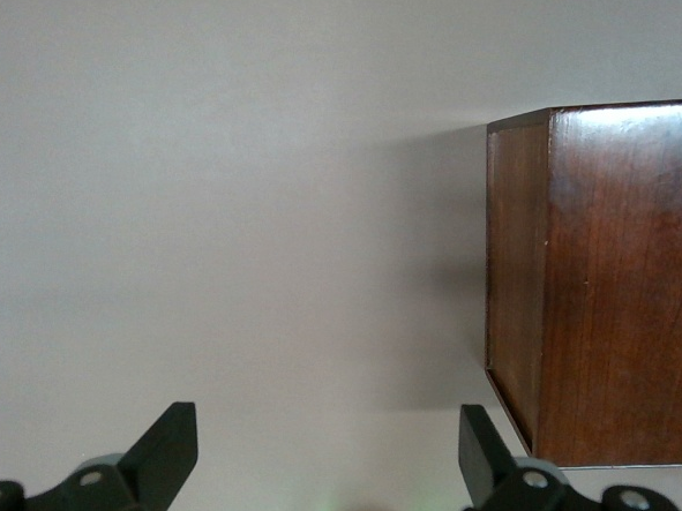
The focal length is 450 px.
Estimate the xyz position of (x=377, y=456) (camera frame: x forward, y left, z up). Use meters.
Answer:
(0.682, -0.057, -0.310)

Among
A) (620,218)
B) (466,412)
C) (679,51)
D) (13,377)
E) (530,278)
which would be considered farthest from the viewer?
(13,377)

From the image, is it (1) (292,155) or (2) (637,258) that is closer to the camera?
(2) (637,258)

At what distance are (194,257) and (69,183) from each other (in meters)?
0.196

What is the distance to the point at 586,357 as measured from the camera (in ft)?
1.338

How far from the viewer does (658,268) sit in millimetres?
385

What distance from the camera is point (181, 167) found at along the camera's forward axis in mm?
609

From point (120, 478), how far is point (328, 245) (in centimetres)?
51.3

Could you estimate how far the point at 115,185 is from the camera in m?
0.620

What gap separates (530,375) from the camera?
0.447 m

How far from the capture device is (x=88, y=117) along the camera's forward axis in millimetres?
603

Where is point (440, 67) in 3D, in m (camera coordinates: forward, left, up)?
(0.559, -0.125, 0.237)

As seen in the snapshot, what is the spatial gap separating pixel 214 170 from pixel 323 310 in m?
0.244

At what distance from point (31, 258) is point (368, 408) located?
53.5 centimetres

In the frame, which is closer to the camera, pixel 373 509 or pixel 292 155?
pixel 292 155

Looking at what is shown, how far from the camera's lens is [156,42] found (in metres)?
0.577

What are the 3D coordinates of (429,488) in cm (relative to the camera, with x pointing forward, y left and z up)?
(68.9, -13.9, -36.5)

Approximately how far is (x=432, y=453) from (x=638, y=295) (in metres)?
0.411

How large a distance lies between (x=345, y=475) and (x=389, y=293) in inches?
12.02

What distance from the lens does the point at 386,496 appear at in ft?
2.287

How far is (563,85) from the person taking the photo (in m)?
0.554

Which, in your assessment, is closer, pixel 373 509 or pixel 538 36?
pixel 538 36

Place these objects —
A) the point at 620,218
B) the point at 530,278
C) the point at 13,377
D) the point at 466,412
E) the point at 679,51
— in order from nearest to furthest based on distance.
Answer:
the point at 466,412, the point at 620,218, the point at 530,278, the point at 679,51, the point at 13,377
